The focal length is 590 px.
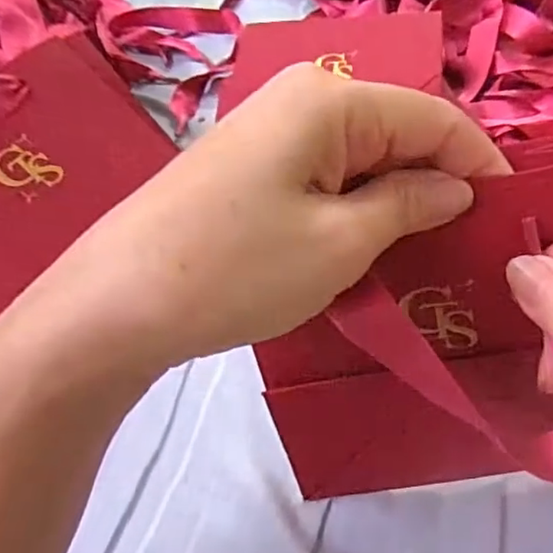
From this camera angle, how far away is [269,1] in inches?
22.04

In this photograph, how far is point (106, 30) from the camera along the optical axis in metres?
0.549

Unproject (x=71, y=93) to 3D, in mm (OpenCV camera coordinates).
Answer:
(-120, -110, 374)

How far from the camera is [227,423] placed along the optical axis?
29.1 cm

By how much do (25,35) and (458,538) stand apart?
353mm

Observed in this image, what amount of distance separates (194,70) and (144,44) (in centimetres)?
6.1

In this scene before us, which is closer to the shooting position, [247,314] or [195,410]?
[247,314]

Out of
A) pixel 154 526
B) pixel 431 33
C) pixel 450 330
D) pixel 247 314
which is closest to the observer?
pixel 247 314

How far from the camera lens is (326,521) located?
0.252m

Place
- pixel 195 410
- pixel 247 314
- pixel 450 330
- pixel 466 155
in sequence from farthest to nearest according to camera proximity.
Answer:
pixel 195 410 → pixel 450 330 → pixel 466 155 → pixel 247 314

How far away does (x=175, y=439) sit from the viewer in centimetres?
29.4

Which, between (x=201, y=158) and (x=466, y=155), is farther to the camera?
(x=466, y=155)

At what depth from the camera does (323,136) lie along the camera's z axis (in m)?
0.140

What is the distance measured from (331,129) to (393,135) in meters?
0.021

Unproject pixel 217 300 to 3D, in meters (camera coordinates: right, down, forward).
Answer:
(-0.012, 0.005, 0.127)

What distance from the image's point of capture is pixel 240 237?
130 millimetres

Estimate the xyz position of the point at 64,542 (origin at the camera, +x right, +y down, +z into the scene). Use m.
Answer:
(-0.058, 0.075, 0.178)

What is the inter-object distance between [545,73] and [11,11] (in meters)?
0.340

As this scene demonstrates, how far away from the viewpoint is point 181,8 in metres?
0.553

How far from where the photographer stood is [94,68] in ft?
1.271

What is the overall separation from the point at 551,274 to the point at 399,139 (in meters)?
0.062

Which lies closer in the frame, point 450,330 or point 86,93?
point 450,330

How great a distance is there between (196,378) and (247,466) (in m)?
0.056
